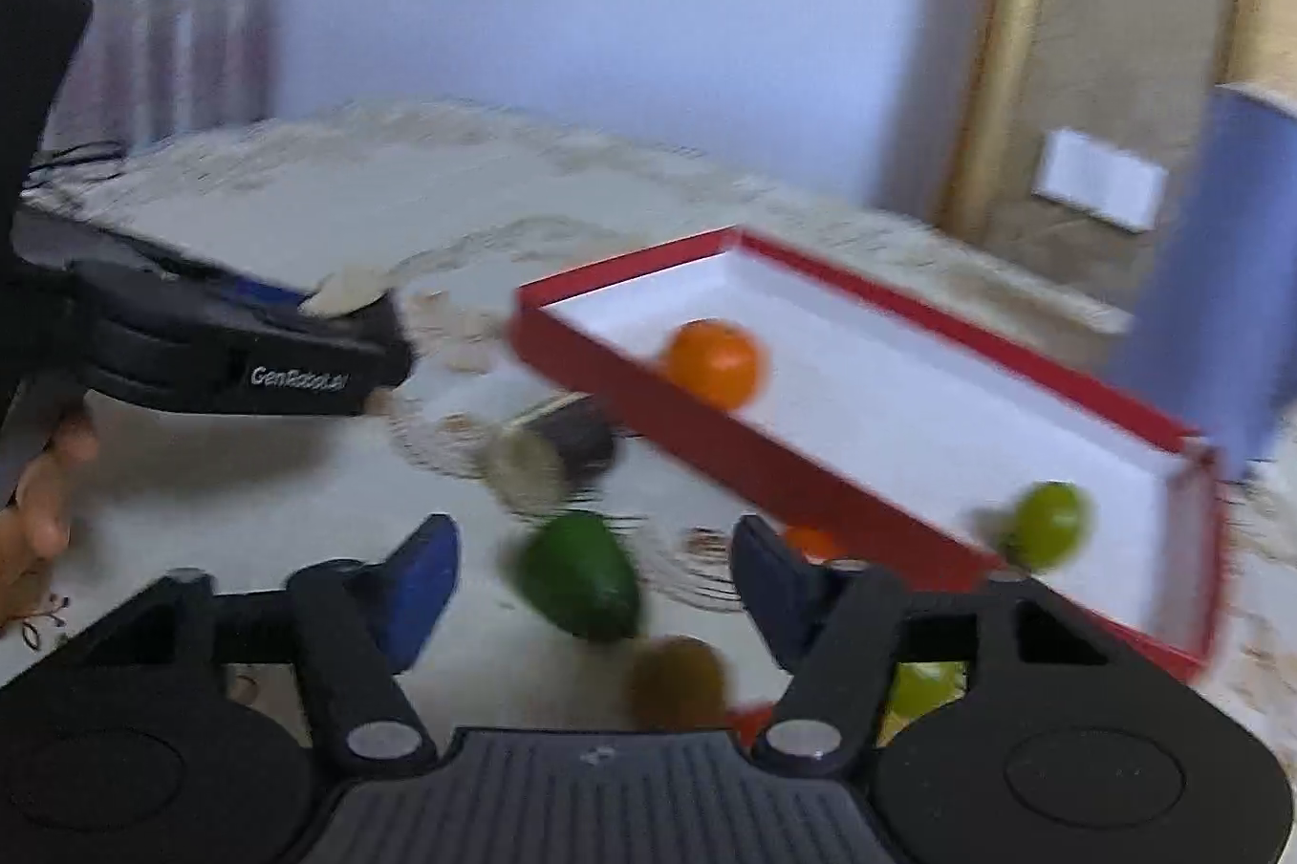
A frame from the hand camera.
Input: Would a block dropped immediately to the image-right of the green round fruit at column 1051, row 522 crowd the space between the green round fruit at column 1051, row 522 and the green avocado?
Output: no
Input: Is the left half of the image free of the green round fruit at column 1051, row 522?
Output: yes
